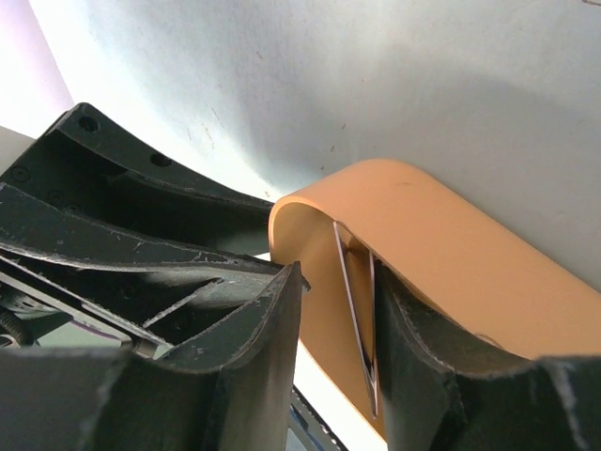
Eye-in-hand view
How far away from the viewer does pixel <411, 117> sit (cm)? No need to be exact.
About 13 centimeters.
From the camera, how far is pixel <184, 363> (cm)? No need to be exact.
I'd estimate 7 centimeters.
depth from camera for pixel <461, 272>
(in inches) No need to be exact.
Its depth is about 4 inches.
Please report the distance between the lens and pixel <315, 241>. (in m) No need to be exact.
Roughly 0.17 meters from the viewpoint.
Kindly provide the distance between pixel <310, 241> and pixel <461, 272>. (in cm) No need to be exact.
The distance is about 8 centimeters.
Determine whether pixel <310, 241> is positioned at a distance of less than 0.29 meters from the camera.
Yes.
